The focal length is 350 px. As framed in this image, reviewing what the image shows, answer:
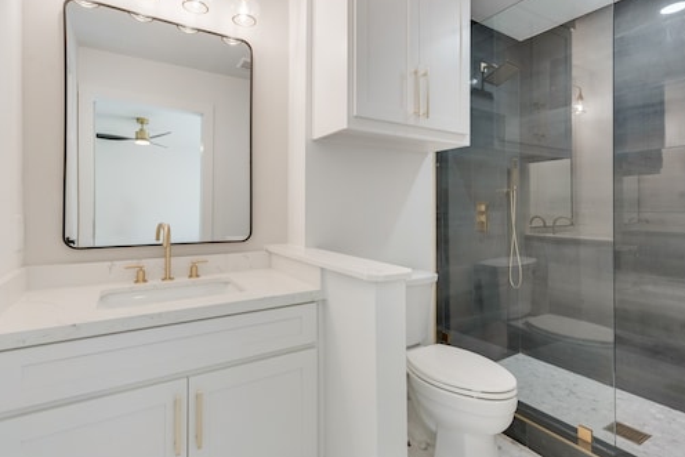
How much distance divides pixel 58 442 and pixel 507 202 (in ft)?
7.93

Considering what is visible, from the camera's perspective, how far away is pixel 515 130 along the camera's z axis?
226 cm

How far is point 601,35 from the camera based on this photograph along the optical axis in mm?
2049

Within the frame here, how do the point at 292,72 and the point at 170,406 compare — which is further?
the point at 292,72

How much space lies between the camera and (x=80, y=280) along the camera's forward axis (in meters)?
1.38

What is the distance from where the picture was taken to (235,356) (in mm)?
1224

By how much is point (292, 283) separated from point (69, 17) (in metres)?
1.39

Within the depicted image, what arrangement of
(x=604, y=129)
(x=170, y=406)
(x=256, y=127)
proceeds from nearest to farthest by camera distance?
(x=170, y=406), (x=256, y=127), (x=604, y=129)

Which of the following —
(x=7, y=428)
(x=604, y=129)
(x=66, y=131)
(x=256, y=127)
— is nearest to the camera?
(x=7, y=428)

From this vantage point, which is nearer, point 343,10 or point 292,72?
point 343,10

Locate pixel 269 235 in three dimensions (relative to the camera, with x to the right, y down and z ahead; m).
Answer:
(-0.38, 0.03, 1.81)

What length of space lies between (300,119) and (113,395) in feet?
4.23

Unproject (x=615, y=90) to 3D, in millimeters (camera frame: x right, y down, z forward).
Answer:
(1588, -813, 2084)

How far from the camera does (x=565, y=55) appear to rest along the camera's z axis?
209 centimetres

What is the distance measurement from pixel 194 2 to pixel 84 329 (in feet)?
4.53

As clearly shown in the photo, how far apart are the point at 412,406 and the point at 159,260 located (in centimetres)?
145

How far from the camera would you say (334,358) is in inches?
55.2

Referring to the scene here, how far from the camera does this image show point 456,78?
173 cm

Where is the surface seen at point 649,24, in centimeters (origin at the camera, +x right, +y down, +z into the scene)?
(169, -113, 195)

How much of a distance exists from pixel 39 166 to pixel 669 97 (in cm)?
303

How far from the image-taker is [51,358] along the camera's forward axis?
95 cm

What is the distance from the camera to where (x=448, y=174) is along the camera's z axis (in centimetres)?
231

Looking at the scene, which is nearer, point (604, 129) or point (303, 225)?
point (303, 225)
